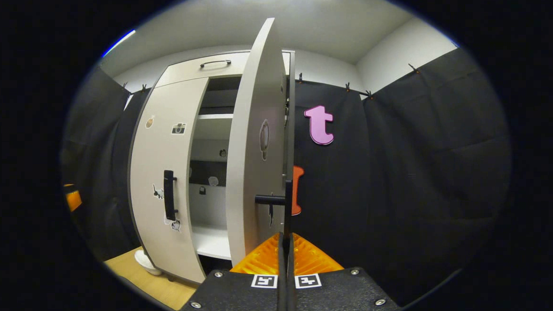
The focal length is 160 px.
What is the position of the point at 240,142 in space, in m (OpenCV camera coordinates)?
(-0.031, -0.013, 0.129)

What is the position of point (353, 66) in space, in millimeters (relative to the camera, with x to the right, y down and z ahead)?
(1208, -1671, 1832)

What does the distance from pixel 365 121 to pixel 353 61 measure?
1803 millimetres

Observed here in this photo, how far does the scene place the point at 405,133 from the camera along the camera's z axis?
0.646 meters

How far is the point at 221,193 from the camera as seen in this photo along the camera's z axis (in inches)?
26.41

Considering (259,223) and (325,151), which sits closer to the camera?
(259,223)

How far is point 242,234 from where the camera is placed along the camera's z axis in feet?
0.365

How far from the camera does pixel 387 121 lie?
0.817 metres

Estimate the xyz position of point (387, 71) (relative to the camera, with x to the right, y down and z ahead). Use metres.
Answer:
(1.299, -1.180, 1.196)

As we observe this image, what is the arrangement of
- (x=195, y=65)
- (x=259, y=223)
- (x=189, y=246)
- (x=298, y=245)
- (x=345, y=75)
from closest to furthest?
(x=298, y=245) < (x=259, y=223) < (x=189, y=246) < (x=195, y=65) < (x=345, y=75)

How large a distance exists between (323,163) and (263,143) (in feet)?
2.422

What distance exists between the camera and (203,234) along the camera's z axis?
0.459 metres

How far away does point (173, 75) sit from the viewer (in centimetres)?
36.5

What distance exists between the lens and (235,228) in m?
0.112

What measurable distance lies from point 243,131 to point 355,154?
3.086 ft

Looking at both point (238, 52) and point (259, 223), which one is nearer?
point (259, 223)

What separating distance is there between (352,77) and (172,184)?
7.989ft

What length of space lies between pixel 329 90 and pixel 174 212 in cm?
122.7

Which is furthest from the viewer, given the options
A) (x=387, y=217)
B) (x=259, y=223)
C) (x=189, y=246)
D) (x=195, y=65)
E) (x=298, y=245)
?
(x=387, y=217)

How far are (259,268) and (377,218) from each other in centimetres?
99.0

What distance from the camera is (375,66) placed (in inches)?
54.73

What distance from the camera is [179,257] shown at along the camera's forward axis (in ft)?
0.927
